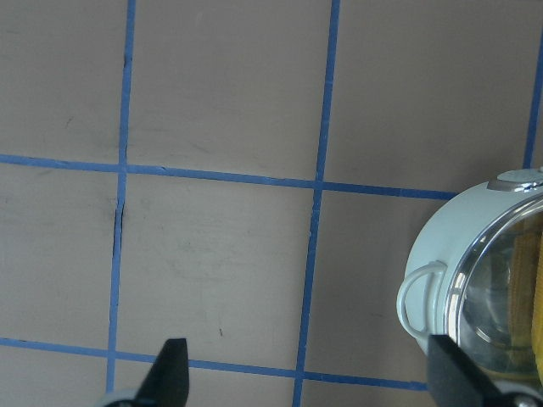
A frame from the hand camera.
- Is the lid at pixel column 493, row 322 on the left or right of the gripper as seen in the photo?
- Right.
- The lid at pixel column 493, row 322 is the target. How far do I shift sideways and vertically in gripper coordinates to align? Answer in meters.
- Shift 0.232m right and 0.102m down.
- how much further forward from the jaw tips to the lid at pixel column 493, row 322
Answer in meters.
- 0.265m along the approach axis.
